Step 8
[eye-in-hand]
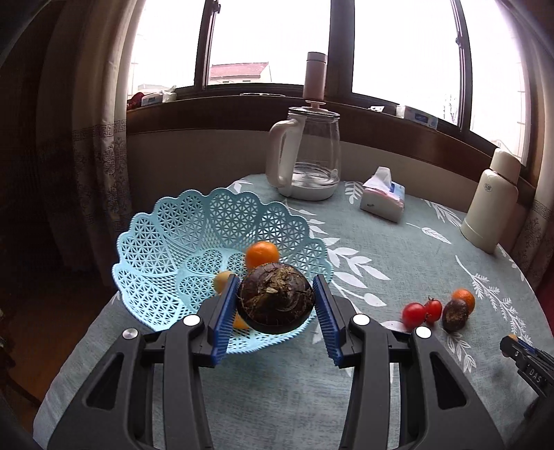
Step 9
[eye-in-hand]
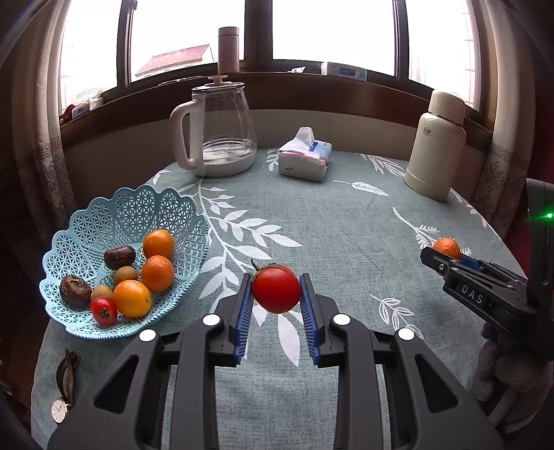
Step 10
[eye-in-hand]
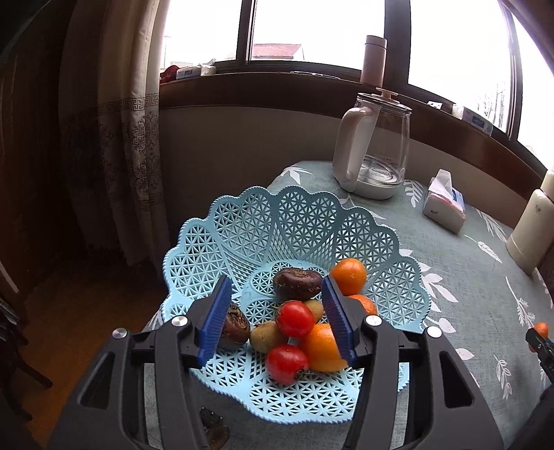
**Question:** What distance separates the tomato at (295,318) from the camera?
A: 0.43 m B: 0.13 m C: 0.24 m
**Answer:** B

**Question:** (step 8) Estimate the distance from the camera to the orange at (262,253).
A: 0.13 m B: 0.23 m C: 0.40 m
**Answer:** B

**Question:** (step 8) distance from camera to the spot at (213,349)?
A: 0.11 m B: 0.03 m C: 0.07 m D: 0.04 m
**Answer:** C

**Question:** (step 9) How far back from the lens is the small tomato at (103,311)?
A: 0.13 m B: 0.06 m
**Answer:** A

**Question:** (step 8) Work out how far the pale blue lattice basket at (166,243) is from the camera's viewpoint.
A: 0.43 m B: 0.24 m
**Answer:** B

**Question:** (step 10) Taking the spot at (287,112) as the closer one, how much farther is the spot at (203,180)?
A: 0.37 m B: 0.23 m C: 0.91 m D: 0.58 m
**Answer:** B

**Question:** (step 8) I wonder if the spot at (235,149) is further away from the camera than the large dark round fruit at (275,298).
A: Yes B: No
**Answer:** A

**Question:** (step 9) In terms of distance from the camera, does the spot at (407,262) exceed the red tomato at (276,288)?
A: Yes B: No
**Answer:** A

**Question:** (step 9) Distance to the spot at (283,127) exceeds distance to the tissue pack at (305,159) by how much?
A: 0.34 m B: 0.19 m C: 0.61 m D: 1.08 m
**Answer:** B

